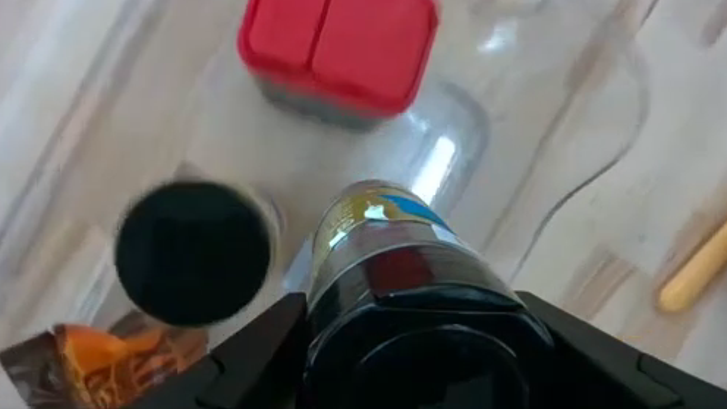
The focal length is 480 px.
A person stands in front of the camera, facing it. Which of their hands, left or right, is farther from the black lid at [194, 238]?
left
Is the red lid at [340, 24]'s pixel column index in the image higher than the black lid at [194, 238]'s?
yes
